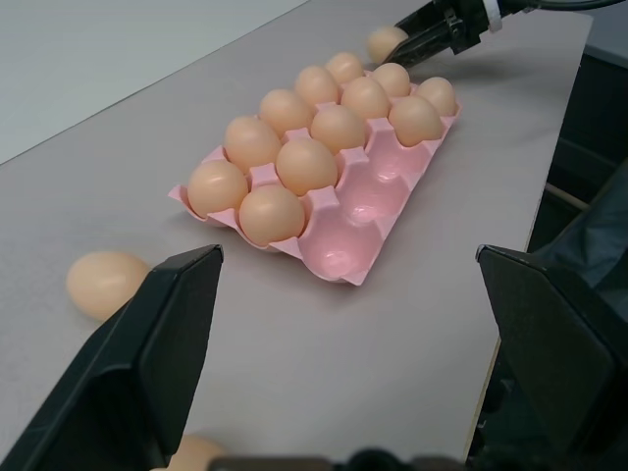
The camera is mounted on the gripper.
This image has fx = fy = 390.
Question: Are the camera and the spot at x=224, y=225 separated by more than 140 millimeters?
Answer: yes

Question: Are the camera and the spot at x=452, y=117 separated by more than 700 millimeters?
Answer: no

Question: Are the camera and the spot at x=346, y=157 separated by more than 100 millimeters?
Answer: yes

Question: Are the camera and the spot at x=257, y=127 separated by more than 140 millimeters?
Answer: yes

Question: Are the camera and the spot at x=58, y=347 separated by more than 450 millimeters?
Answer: no

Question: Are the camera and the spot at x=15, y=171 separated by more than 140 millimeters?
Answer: yes

